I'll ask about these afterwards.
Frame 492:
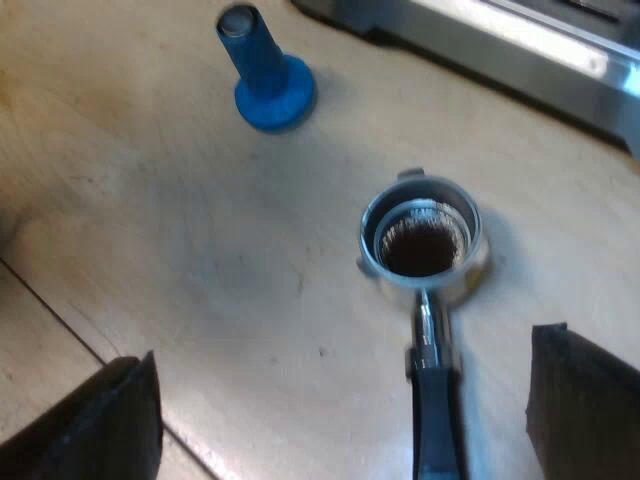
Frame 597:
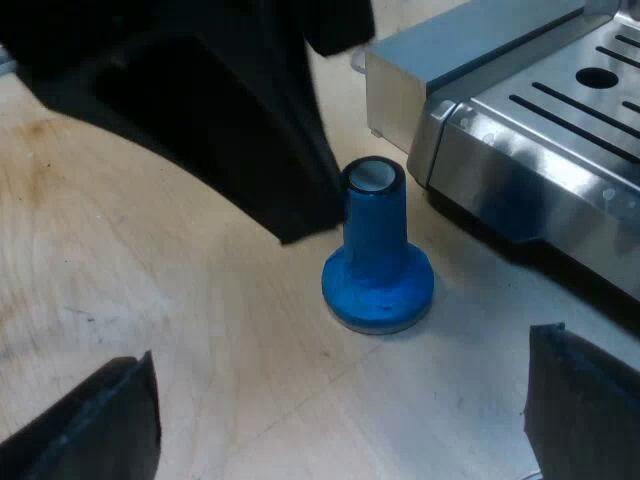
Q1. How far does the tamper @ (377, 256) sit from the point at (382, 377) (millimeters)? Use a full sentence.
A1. The vector from the point at (382, 377) to the tamper @ (377, 256) has a length of 50 mm.

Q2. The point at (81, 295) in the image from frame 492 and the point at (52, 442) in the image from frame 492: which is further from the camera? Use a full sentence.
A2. In terms of distance to the camera, between the point at (81, 295) in the image from frame 492 and the point at (52, 442) in the image from frame 492 the larger belongs to the point at (81, 295) in the image from frame 492.

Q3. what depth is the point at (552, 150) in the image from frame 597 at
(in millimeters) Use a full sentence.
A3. The estimated depth of the point at (552, 150) in the image from frame 597 from the camera is 256 mm.

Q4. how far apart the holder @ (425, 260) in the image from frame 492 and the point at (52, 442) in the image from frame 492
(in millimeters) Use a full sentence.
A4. The point at (52, 442) in the image from frame 492 lies at a distance from the holder @ (425, 260) in the image from frame 492 of about 244 mm.

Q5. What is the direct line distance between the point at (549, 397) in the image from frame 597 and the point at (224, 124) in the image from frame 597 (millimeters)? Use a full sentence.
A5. Taking depth into account, the point at (549, 397) in the image from frame 597 and the point at (224, 124) in the image from frame 597 are 88 mm apart.

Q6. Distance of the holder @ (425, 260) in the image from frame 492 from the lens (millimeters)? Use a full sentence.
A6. From the lens, the holder @ (425, 260) in the image from frame 492 is about 304 mm away.

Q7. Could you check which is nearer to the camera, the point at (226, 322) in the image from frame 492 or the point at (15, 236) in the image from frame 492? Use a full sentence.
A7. Of the point at (226, 322) in the image from frame 492 and the point at (15, 236) in the image from frame 492, the shallower in depth is the point at (226, 322) in the image from frame 492.

